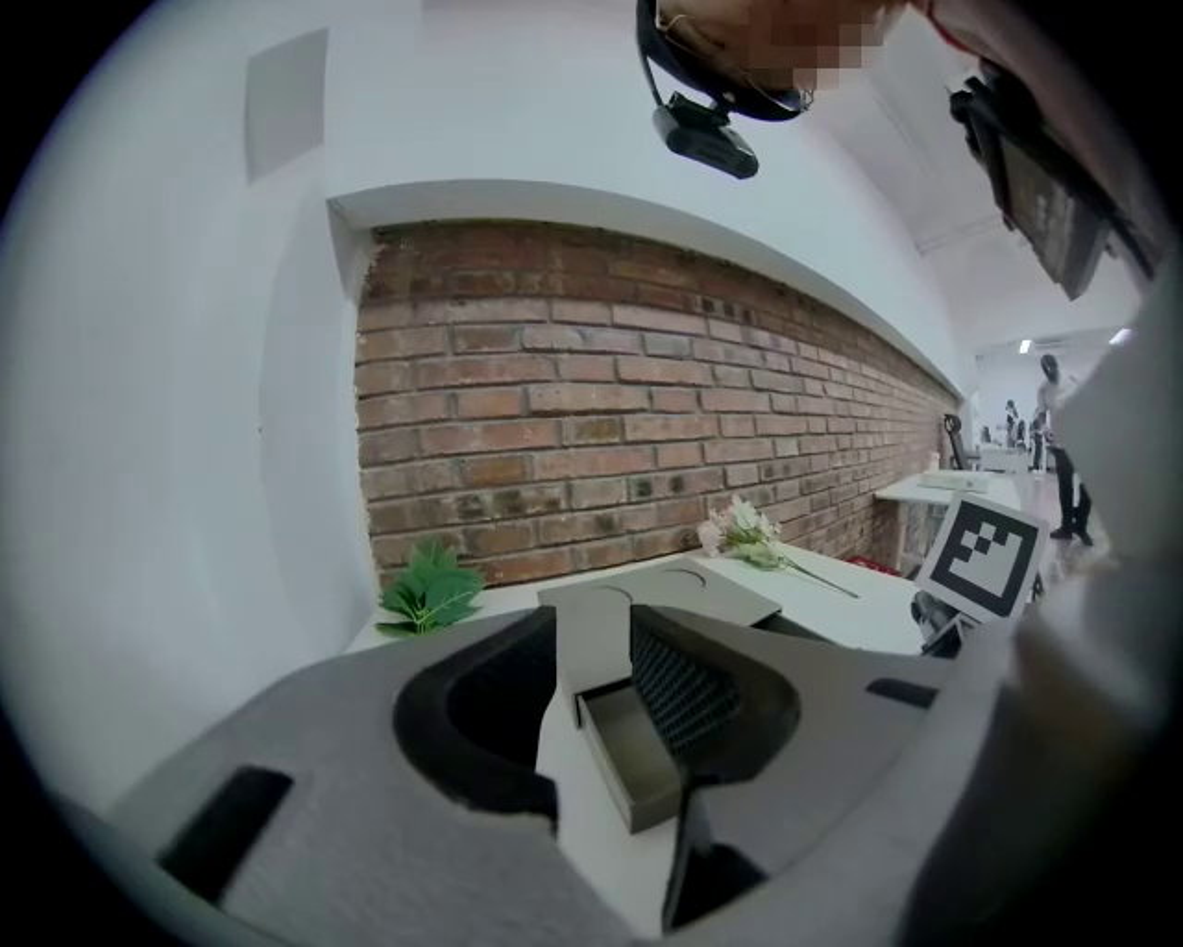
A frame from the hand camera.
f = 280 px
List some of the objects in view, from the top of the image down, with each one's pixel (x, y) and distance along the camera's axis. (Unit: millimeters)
white flower bouquet: [740, 531]; 486 mm
green leafy plant: [435, 592]; 322 mm

